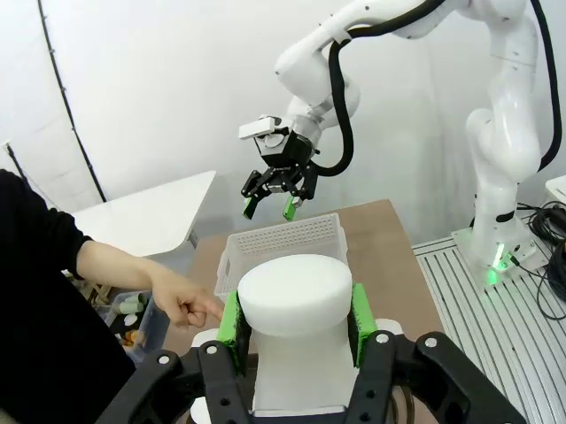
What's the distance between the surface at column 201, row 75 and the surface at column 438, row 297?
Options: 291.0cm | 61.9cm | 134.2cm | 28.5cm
134.2cm
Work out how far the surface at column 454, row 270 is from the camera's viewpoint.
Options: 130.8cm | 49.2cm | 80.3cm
80.3cm
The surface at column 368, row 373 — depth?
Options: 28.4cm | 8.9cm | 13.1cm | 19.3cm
8.9cm
